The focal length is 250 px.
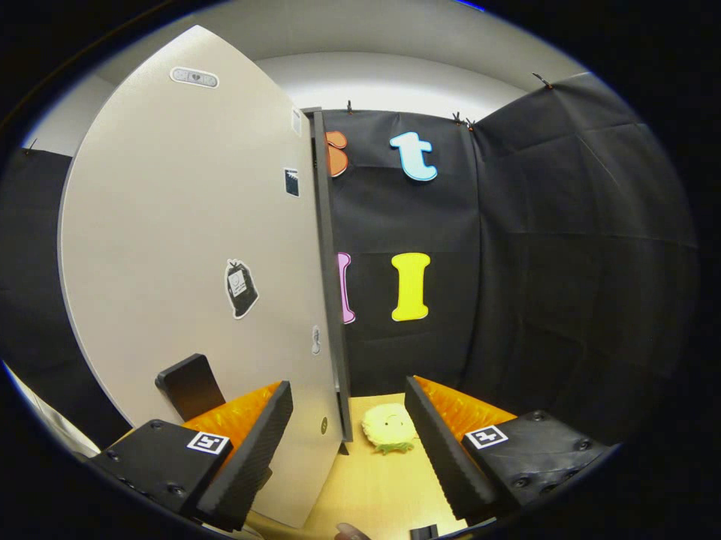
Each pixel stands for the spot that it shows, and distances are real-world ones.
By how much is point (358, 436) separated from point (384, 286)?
0.614 meters

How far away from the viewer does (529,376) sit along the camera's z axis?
2.091ft

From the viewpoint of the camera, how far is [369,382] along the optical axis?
96.4cm

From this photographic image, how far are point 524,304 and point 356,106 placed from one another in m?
1.134

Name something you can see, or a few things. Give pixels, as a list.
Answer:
- cabinet door (190, 247)

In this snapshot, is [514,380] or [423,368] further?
[423,368]

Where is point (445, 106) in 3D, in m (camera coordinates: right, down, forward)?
(0.434, -0.929, 0.900)

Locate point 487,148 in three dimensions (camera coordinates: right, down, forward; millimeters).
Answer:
(539, -593, 816)

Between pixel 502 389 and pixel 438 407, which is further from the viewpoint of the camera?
pixel 502 389

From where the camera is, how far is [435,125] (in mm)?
896

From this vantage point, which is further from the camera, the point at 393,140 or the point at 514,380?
the point at 393,140

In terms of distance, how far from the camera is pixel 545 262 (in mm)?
628

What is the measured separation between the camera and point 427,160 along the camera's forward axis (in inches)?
35.29

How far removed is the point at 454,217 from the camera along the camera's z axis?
0.926 metres

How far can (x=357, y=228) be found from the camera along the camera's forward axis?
2.936 feet

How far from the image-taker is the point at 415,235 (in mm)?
918

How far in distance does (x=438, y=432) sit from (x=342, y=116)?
1131mm

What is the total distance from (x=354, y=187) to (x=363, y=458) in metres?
1.006
